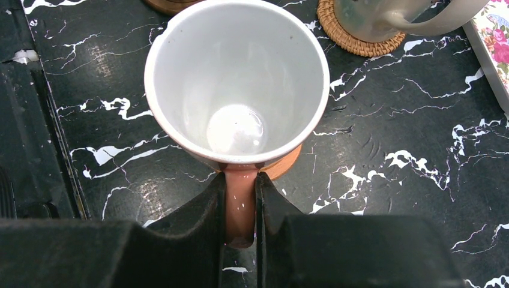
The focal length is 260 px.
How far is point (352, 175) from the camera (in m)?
0.23
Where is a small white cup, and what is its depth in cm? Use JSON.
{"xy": [236, 78], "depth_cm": 15.7}
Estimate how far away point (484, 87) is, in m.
0.27
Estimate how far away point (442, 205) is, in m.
0.23
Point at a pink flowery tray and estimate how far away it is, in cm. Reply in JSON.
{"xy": [496, 42], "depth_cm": 28.2}
